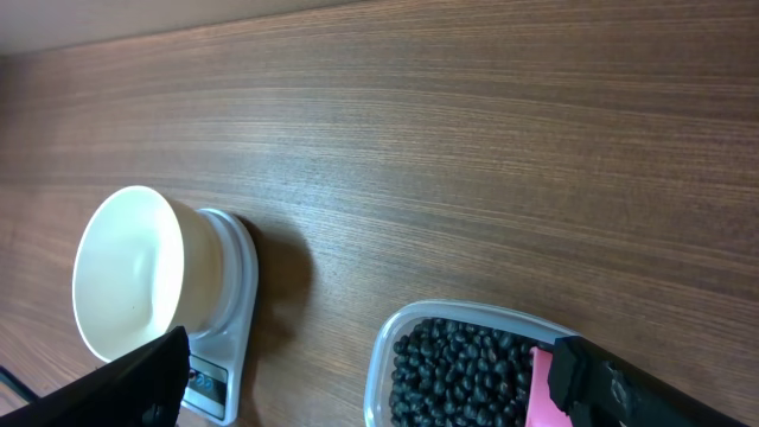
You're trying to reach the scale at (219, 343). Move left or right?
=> Left, judging by the image.
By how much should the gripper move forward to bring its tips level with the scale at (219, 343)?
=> 0.234 meters or so.
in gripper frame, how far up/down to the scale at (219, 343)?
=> Shift 0.219 meters down.
